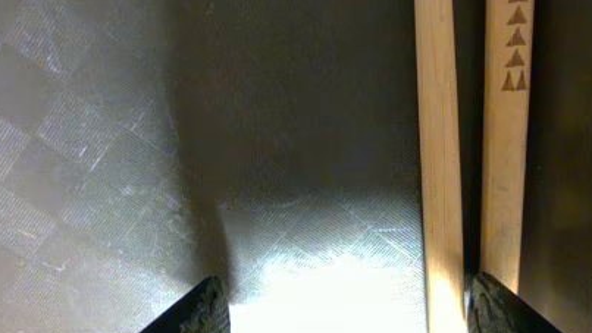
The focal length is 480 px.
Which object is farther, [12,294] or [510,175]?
[12,294]

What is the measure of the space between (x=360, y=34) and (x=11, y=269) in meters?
0.088

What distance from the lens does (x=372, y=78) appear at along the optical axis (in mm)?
88

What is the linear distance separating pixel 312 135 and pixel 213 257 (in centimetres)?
3.4

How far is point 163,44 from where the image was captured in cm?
8.8

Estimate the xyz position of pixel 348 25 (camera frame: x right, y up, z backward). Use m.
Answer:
(0.010, 0.025, -0.084)

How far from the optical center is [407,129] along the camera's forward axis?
0.297ft

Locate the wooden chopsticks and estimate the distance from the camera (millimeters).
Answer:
[441,88], 85 millimeters

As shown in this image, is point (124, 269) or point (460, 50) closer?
point (460, 50)

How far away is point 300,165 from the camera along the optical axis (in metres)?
0.095

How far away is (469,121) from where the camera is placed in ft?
0.293

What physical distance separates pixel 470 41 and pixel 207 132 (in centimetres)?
5.2

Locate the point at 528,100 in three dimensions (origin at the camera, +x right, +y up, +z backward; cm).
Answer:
(4.2, 1.2, -8.3)

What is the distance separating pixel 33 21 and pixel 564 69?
9.6cm

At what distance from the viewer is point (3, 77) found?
0.092 m

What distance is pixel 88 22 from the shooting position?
87mm

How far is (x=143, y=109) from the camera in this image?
92 millimetres
